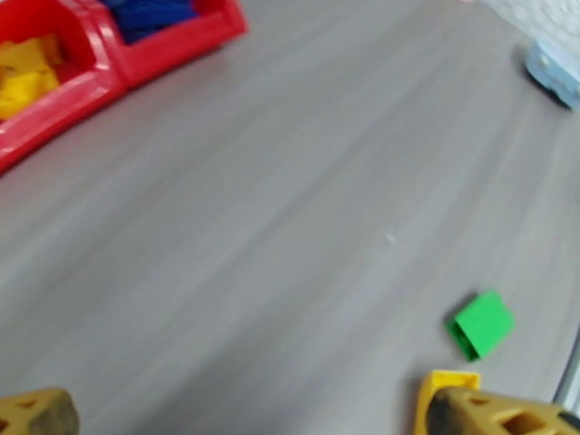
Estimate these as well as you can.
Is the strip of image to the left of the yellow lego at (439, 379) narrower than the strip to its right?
no
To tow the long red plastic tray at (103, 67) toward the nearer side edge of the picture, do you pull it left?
yes
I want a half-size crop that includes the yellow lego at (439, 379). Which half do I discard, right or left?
left
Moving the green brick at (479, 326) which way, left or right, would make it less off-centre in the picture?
left
